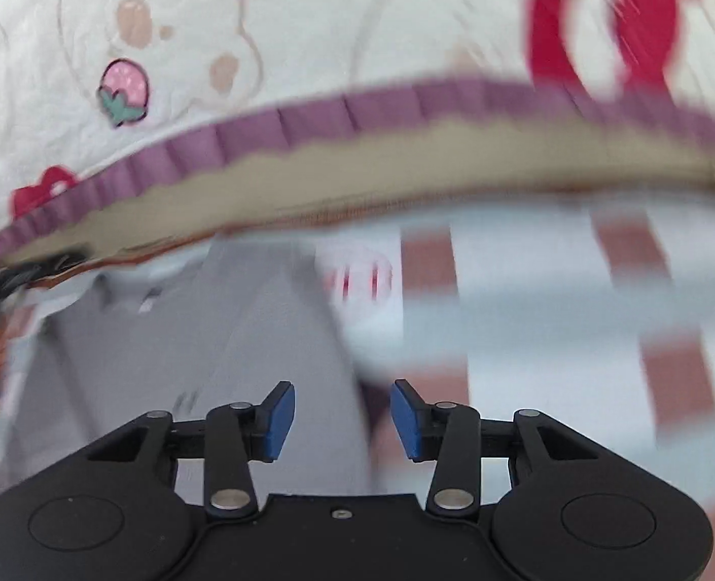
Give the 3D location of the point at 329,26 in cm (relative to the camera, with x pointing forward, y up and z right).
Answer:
(22.2, 18.9, -1.8)

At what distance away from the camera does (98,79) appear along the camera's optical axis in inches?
9.49

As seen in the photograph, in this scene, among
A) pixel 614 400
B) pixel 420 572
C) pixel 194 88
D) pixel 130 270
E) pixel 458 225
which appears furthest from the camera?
pixel 130 270

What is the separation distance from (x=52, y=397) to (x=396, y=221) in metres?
0.402

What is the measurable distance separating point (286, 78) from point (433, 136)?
129mm

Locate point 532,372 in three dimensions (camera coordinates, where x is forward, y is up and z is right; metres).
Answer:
(0.235, -0.054, 0.119)

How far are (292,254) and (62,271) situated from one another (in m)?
0.422

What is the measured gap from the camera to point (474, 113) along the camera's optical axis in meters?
0.265

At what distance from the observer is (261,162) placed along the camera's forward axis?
0.326 m

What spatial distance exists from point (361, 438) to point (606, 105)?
283 millimetres

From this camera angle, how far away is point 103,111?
0.879ft

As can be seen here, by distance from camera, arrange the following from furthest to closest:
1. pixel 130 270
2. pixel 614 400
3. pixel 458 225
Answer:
pixel 130 270 > pixel 458 225 > pixel 614 400

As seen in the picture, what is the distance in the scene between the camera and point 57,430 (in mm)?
273

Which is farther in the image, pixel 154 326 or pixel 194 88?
pixel 154 326

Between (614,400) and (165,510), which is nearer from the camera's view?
(165,510)

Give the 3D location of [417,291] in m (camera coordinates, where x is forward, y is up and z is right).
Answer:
(0.296, -0.001, 0.047)

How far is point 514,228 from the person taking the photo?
1.018 feet

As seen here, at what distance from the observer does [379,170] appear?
330 millimetres

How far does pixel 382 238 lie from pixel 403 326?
9.5 centimetres

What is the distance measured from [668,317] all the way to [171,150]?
45.1 centimetres

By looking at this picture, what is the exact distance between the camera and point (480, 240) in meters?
0.311

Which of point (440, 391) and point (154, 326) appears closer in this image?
point (440, 391)

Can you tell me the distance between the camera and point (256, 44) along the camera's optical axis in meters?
0.234
